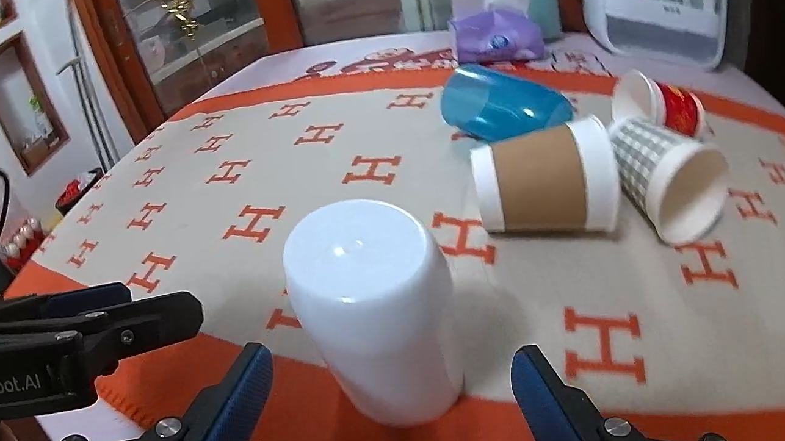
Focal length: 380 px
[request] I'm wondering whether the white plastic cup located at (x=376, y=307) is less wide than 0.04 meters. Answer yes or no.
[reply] No.
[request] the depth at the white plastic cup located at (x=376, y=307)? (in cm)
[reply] 11.1 centimeters.
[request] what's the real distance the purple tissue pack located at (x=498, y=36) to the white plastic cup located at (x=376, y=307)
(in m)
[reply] 0.530 meters.
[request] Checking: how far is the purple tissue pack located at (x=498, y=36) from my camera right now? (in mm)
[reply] 477 millimeters.
